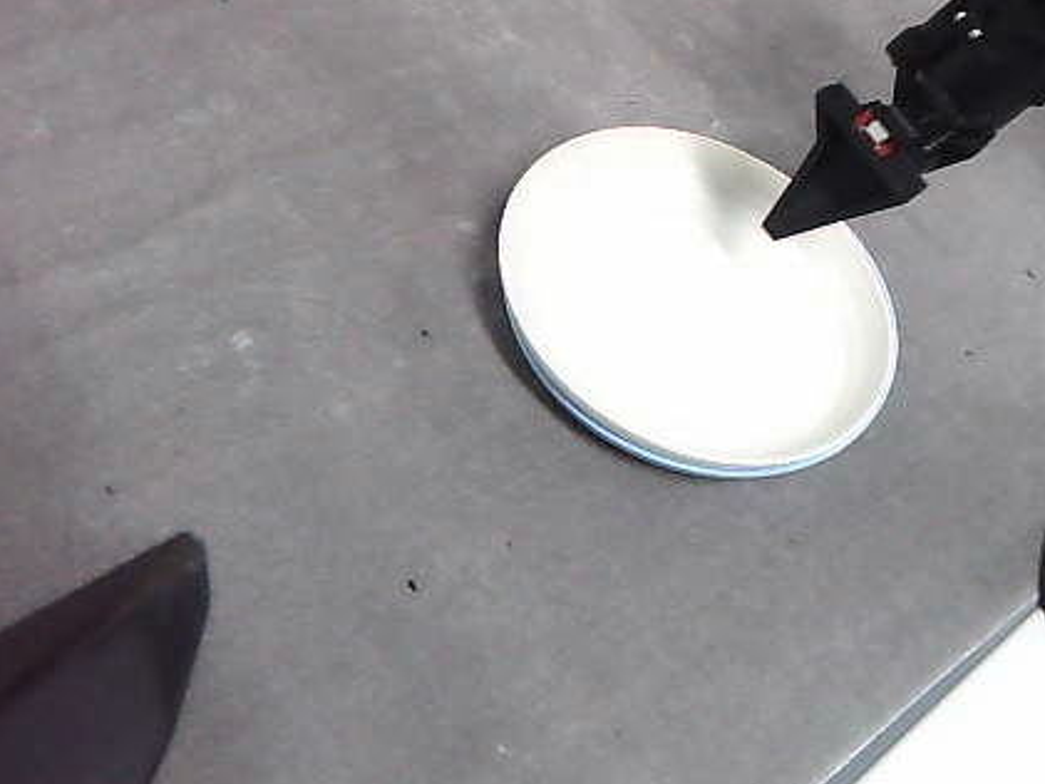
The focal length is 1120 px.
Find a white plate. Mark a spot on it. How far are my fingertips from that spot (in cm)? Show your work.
Where the fingertips would meet: pixel (638, 559), depth ≈ 12.3 cm
White plate: pixel (723, 351), depth ≈ 54.7 cm
Ahead = object depth − fingertip depth = 54.7 − 12.3 = 42.4 cm
Right of the fingertips ≈ 4.5 cm
Down from the fingertips ≈ 0.1 cm
Distance = √(ahead² + right² + down²) = √(42.4² + 4.5² + 0.1²) = 42.6 cm
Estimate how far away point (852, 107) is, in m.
0.52
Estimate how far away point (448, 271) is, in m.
0.54
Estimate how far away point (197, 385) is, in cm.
47.8
